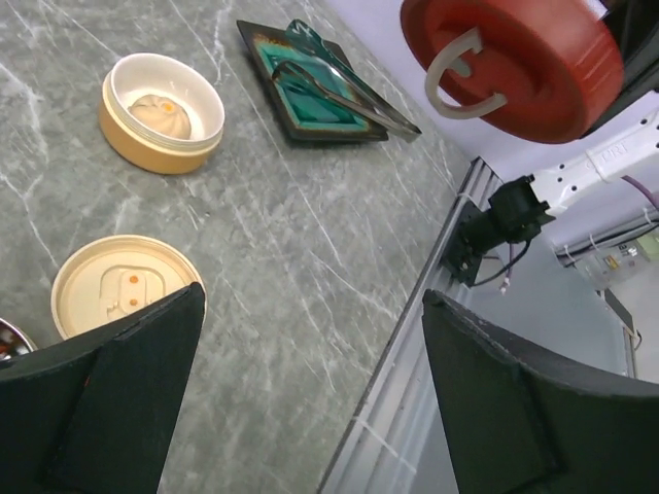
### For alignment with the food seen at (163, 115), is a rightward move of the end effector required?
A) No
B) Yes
A)

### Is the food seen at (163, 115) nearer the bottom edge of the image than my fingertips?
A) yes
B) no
B)

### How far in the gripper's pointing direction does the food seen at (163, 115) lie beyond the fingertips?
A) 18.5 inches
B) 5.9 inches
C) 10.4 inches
C)

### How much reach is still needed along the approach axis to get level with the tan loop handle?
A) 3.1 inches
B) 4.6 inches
B)

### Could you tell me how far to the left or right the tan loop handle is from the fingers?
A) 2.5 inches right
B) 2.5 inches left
A)

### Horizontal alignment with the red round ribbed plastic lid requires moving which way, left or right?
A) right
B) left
A)

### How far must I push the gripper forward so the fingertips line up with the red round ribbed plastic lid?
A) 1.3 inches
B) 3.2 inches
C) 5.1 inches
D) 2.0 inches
B)

